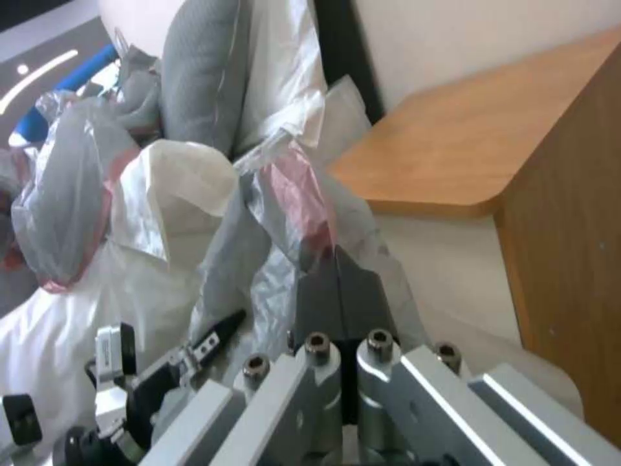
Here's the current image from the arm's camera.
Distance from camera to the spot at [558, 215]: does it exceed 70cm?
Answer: no
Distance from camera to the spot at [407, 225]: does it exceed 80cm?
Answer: no
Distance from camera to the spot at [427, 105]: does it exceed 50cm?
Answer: yes
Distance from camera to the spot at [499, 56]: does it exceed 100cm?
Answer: no
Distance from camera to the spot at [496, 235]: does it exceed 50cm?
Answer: no
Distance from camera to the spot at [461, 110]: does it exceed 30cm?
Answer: yes
